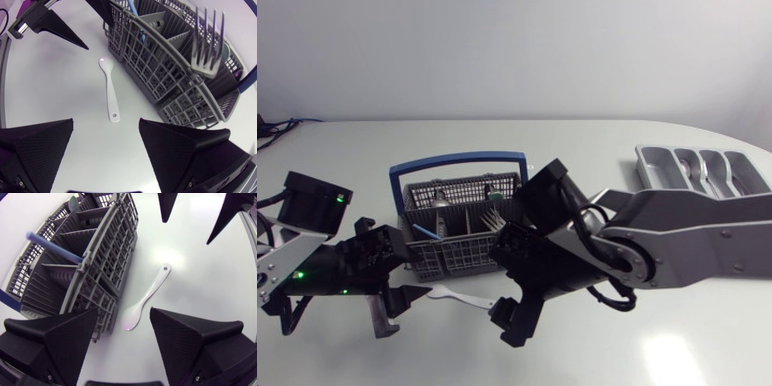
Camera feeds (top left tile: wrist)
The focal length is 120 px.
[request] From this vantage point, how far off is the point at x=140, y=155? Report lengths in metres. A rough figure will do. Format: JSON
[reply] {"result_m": 0.18}
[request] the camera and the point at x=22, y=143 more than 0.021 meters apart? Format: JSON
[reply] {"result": true}
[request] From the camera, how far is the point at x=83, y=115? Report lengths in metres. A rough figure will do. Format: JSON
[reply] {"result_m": 0.19}
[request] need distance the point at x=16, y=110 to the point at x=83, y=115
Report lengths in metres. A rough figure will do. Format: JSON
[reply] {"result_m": 0.14}
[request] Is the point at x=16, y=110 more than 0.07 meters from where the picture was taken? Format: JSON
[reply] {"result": true}
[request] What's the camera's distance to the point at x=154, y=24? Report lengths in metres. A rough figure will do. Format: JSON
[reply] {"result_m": 0.17}
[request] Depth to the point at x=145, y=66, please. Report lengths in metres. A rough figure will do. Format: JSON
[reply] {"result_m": 0.17}
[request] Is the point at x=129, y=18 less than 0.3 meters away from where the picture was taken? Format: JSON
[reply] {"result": true}
